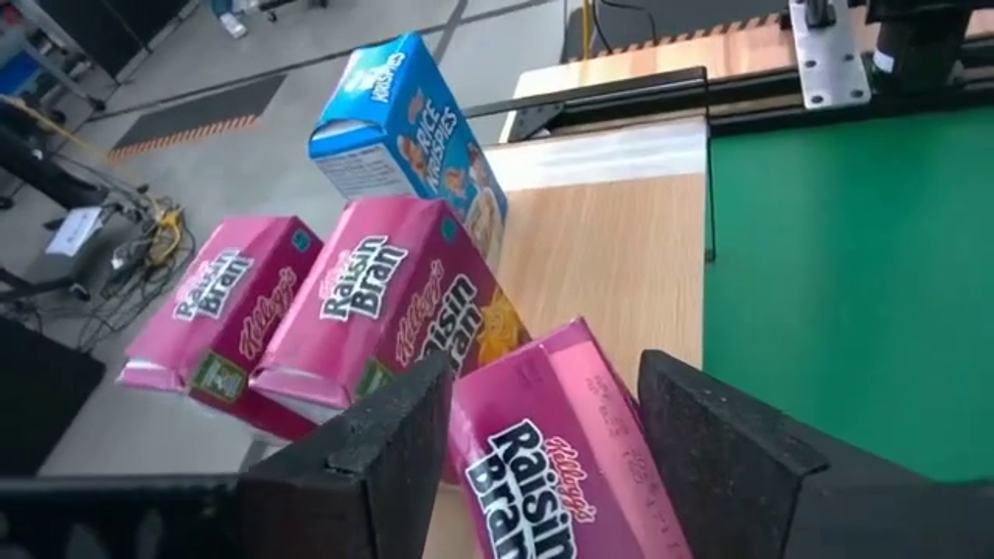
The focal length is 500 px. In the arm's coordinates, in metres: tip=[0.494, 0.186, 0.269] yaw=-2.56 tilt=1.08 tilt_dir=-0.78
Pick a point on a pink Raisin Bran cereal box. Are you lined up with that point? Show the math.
Pink Raisin Bran cereal box: pixel (194, 351)
Spot straight below the gripper: below the image
Error right in the image ≈ -0.104 m
Error up in the image ≈ 0.023 m
Image right, in the arm's axes = (cos(yaw), sin(yaw)) = (cos(-2.56), sin(-2.56)) = (-0.836, -0.549)
Image up, in the arm's axes = (-sin(yaw), cos(yaw)) = (0.549, -0.836)
Move = error right × image right + error up × image up = -0.104 × (-0.836, -0.549) + 0.023 × (0.549, -0.836) = (0.100, 0.038) m
New position = tip + move = (0.494, 0.186) + (0.100, 0.038) = (0.594, 0.224) m
Length of the move = √(0.100² + 0.038²) = 0.107 m
Lined up (within 0.02 m)? 0.107 ≥ 0.02, so no
